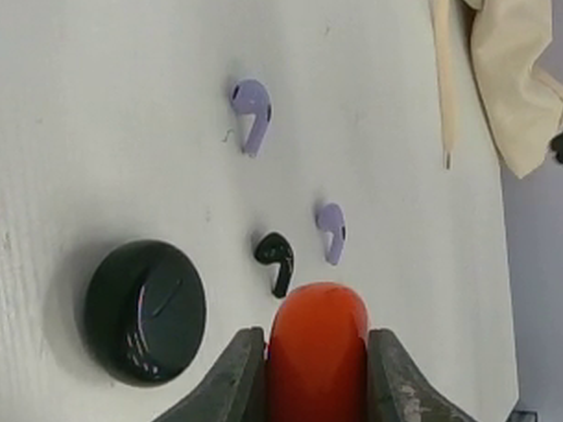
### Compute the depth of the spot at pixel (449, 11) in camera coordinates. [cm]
The depth is 61.1 centimeters.

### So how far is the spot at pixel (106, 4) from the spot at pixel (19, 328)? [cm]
I'd say 11.4 centimeters.

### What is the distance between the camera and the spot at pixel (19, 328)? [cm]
It's roughly 21.1 centimeters from the lens.

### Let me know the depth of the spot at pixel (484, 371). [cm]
I'd say 65.3 centimeters.

